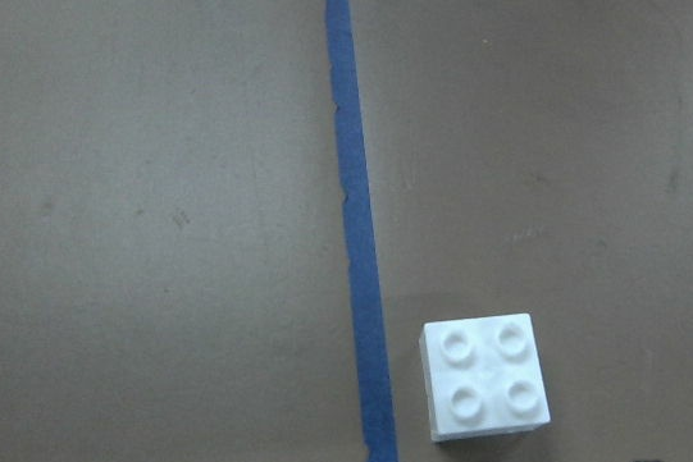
the white block width estimate: 0.032 meters
sensor-to-white block distance: 0.170 meters
